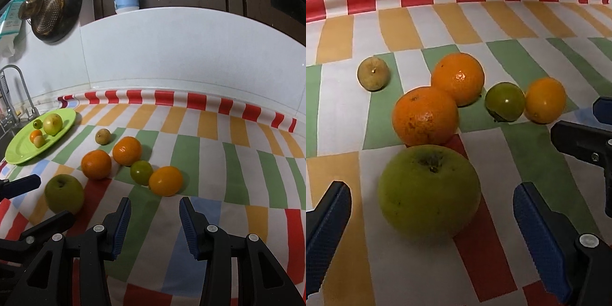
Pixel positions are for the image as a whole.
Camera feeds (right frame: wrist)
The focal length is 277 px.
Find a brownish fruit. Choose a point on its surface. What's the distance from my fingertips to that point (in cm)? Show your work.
Where the fingertips would meet: pixel (431, 186), depth ≈ 13.1 cm
Brownish fruit: pixel (373, 74), depth ≈ 21.2 cm
Forward = object depth - fingertip depth = 21.2 - 13.1 = 8.1 cm
Right of the fingertips ≈ -4.6 cm
Down from the fingertips ≈ -6.6 cm
Total distance = √(forward² + right² + down²) = √(8.1² + (-4.6)² + (-6.6)²) = 11.4 cm
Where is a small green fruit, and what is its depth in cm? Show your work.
Position in the image: (504, 100)
Edges: (484, 102), (525, 102)
Apparent size = 525 - 484 = 41 px
Real size ≈ 3.0 cm
Depth = focal length · real size / apparent size = 277 · 3.0 / 41 = 20.3 cm
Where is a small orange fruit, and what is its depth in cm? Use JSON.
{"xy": [544, 100], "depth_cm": 18.7}
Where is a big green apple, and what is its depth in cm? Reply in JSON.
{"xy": [429, 191], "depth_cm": 11.6}
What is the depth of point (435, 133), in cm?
16.5
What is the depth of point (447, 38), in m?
0.29
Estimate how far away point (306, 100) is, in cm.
21.6
